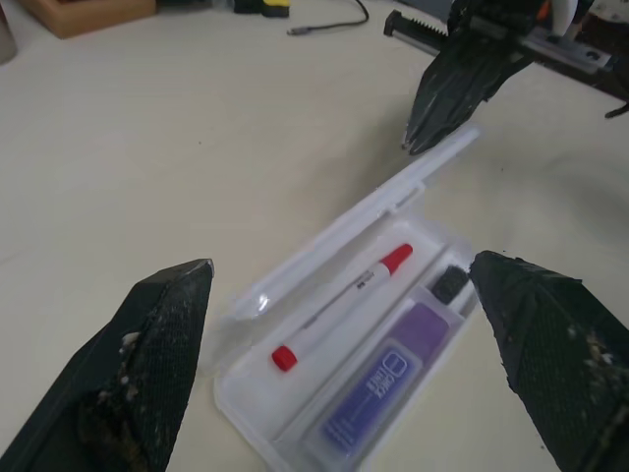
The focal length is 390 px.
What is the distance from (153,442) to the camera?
0.065m

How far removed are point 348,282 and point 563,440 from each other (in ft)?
0.620

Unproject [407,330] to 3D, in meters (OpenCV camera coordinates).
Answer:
(0.056, 0.057, 0.239)

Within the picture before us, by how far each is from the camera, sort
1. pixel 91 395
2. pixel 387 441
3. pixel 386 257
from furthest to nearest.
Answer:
pixel 386 257
pixel 387 441
pixel 91 395

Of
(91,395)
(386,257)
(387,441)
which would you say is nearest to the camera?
(91,395)

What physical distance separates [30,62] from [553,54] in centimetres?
42.6

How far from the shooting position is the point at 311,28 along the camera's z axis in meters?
0.501

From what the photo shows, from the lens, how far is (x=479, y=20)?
20.8cm

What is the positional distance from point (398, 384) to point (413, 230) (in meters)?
0.120

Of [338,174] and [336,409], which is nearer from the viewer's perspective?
[336,409]

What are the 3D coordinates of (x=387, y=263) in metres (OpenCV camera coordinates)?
(0.050, 0.018, 0.270)

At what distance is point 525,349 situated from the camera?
0.259ft

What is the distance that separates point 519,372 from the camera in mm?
80

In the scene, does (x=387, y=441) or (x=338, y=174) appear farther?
(x=338, y=174)

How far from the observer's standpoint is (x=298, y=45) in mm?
468

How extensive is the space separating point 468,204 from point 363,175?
92 millimetres

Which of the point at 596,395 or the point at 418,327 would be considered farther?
the point at 418,327

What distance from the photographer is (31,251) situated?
23.3 centimetres

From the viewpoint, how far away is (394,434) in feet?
0.653

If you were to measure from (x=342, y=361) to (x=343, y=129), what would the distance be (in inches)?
8.87

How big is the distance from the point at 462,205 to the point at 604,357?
27.8 cm

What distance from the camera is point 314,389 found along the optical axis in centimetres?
20.7

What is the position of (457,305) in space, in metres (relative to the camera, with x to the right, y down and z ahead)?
(0.094, 0.045, 0.258)
